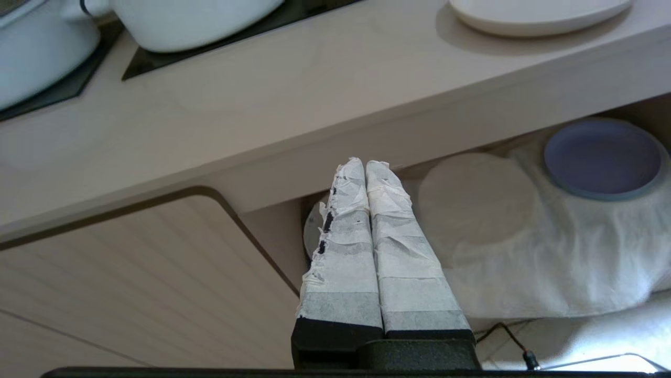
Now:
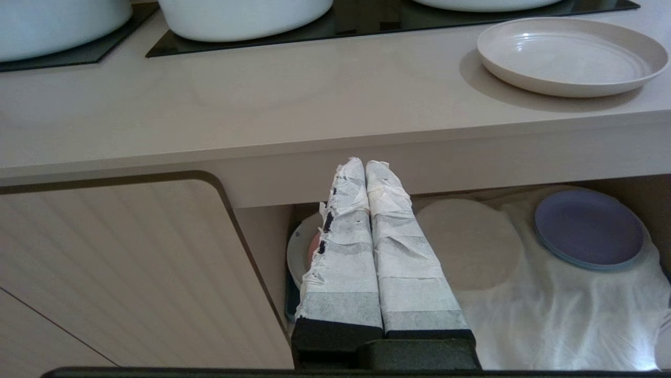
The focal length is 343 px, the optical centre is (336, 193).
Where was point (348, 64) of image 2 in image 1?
[321, 45]
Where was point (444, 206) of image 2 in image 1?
[450, 164]
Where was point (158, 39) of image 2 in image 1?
[131, 58]
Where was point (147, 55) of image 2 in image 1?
[123, 78]
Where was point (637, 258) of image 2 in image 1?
[656, 180]
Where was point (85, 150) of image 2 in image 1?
[84, 188]
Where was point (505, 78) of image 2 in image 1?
[484, 28]
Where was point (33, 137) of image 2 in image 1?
[34, 184]
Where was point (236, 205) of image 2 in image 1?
[241, 210]
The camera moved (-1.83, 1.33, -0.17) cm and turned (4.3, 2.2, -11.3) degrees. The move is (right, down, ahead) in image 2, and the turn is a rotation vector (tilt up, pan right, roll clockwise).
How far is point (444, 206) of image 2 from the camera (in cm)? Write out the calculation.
Same point in image 1: (450, 164)
Lens distortion: small
Without the rotation = (450, 164) rotated by (-4.3, -2.2, 11.3) degrees = (436, 211)
Parallax in x = 436 - 444 = -8 px, too small to triangulate
Depth by eye: about 82.4 cm
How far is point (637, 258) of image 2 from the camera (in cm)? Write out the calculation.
Same point in image 1: (656, 180)
Lens distortion: small
Without the rotation = (656, 180) rotated by (-4.3, -2.2, 11.3) degrees = (628, 266)
Parallax in x = 628 - 637 = -9 px, too small to triangulate
Depth by eye: about 66.7 cm
